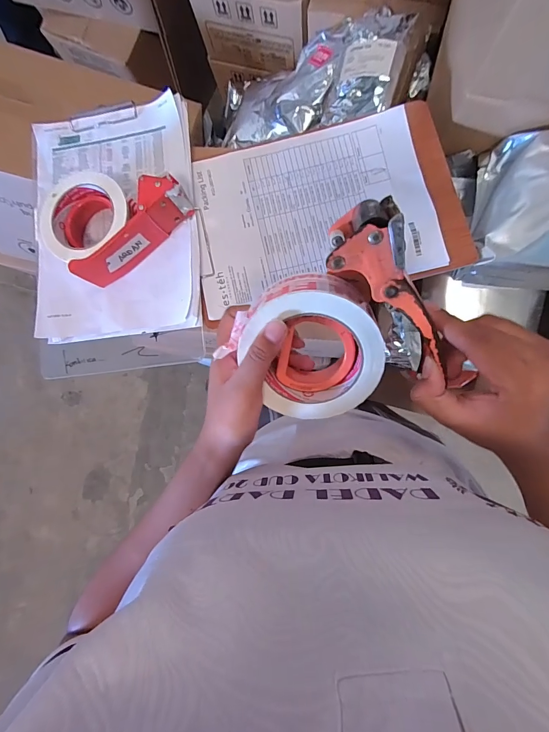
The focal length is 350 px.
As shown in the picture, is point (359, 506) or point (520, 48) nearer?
point (359, 506)

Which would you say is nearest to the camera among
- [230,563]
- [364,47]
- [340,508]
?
[230,563]

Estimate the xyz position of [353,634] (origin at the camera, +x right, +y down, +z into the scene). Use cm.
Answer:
(3.6, 12.0, 15.6)

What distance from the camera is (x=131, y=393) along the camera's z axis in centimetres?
145.2

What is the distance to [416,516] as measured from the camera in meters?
0.19

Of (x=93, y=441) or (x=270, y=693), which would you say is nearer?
(x=270, y=693)

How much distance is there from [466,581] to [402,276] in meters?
0.16

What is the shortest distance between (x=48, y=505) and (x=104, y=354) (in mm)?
1471

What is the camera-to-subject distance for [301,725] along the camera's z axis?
13.7 cm

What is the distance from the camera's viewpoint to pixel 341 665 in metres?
0.15

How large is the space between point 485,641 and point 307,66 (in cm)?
84.9

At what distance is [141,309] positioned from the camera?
441 mm

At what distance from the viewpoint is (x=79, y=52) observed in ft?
3.53

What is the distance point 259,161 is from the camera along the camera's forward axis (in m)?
0.45

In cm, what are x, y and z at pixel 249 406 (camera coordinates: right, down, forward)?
(-1.9, 3.0, 26.3)

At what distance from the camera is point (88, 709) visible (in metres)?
0.14

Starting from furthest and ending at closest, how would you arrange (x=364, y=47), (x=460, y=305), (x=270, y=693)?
(x=460, y=305), (x=364, y=47), (x=270, y=693)

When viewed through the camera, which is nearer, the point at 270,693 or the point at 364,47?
the point at 270,693

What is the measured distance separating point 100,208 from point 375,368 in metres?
0.41

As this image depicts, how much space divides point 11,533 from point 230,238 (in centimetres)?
180.8

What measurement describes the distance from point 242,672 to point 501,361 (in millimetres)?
217

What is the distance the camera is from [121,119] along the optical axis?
18.21 inches

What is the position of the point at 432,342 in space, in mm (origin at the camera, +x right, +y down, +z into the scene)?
(109, -16, 240)
